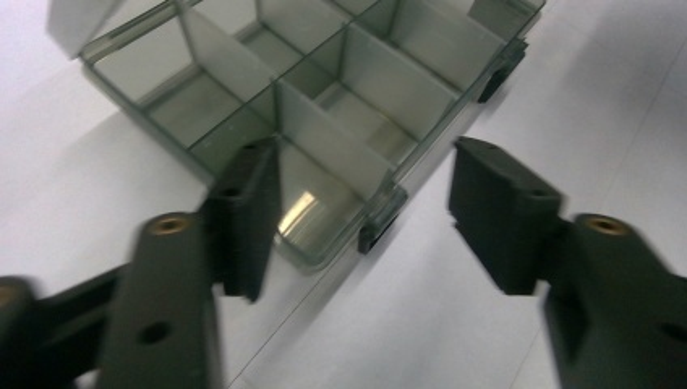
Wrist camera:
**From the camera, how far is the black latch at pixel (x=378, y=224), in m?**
0.139 m

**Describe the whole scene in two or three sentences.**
An open, see-through greyish plastic box divided into compartments sits on a pale surface, with dark clasps along one edge. Two black gripper fingers reach into view from the bottom of the photo, slightly out of focus.

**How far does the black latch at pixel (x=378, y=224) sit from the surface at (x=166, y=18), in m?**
0.133 m

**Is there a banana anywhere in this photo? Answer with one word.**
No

